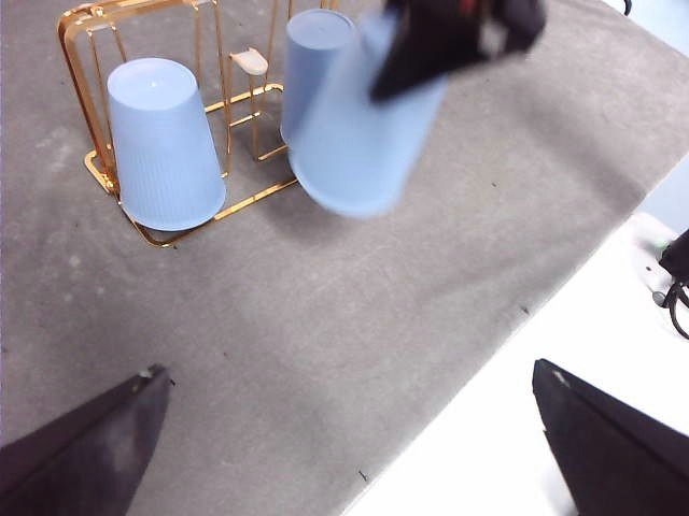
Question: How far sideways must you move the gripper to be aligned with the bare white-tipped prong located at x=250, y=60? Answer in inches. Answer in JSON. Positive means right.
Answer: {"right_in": -3.0}

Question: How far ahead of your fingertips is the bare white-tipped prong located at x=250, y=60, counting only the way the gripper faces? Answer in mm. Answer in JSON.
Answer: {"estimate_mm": 288}

